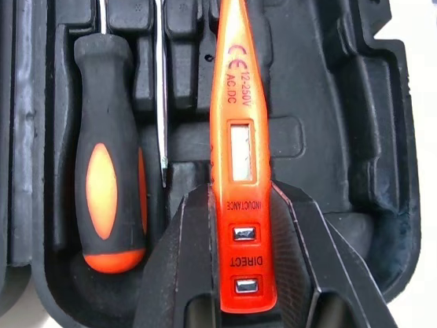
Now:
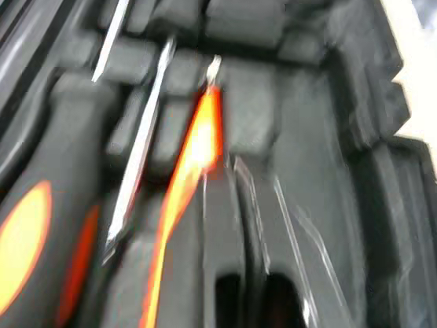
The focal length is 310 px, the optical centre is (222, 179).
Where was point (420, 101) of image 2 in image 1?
[402, 7]
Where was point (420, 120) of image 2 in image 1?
[400, 29]
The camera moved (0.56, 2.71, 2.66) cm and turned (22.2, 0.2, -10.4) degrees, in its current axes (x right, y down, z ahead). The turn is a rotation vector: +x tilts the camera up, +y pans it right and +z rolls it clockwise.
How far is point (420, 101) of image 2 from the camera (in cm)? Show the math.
Match in image 1: (402, 7)
Lens distortion: small
Corrected for the turn = (402, 7) rotated by (-22.2, -0.2, 10.4) degrees = (397, 172)
Parallax in y = 172 - 101 = 71 px
Pixels from centre = 172 - 179 = -7 px
Depth = (focal length · move down - pixels from centre · move ahead) / parallax = (310 · 2.71 - (-7) · 2.66) / 71 = (840.1 - (-18.62)) / 71 = 858.72 / 71 = 12.1 cm
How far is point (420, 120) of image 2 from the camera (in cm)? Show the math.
Match in image 1: (400, 29)
Lens distortion: small
Corrected for the turn = (400, 29) rotated by (-22.2, -0.2, 10.4) degrees = (396, 189)
Parallax in y = 189 - 120 = 69 px
Pixels from centre = 189 - 179 = 10 px
Depth = (focal length · move down - pixels from centre · move ahead) / parallax = (310 · 2.71 - 10 · 2.66) / 69 = (840.1 - 26.6) / 69 = 813.5 / 69 = 11.8 cm
